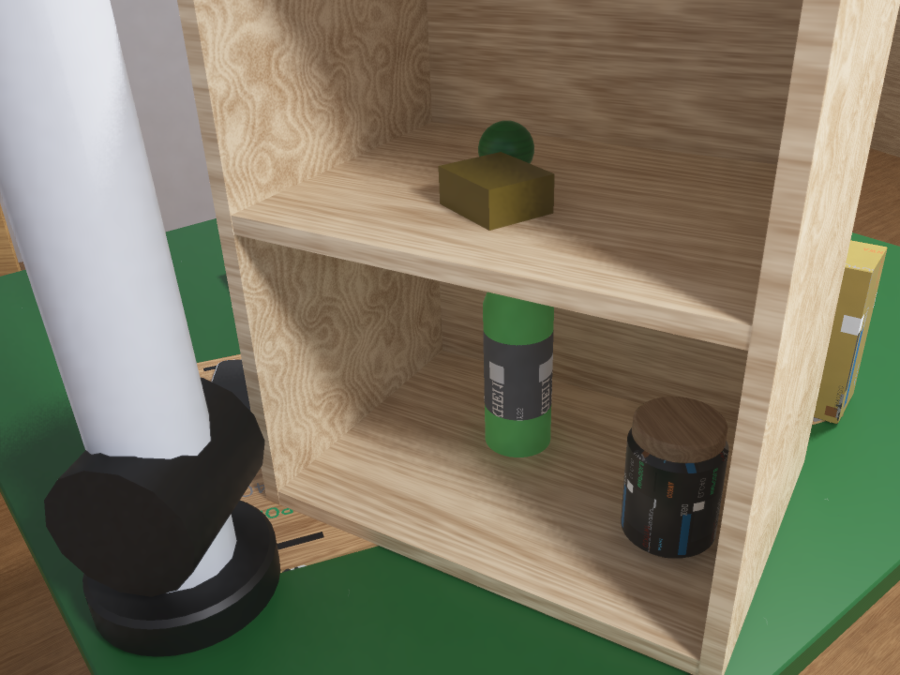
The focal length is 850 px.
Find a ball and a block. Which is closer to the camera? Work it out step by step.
Ball: at (507, 141), depth ≈ 62.5 cm
Block: at (496, 190), depth ≈ 55.2 cm
Compare the depths: 55.2 < 62.5
Closer: block
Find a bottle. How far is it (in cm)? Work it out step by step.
Location: (517, 375)
Edge pixels: (484, 374), (551, 374)
Apparent size = 551 - 484 = 67 px
Physical size ≈ 5.8 cm
Depth = focal length * physical size / apparent size = 850 * 5.8 / 67 = 73.6 cm
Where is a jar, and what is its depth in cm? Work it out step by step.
Location: (674, 476)
Edge pixels: (662, 556), (684, 397)
Apparent size = sqrt((684 - 662)^2 + (556 - 397)^2) = 161 px
Physical size ≈ 11.9 cm
Depth = focal length * physical size / apparent size = 850 * 11.9 / 161 = 62.8 cm
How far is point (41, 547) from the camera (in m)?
0.702
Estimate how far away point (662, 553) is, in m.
0.633
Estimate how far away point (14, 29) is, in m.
0.419
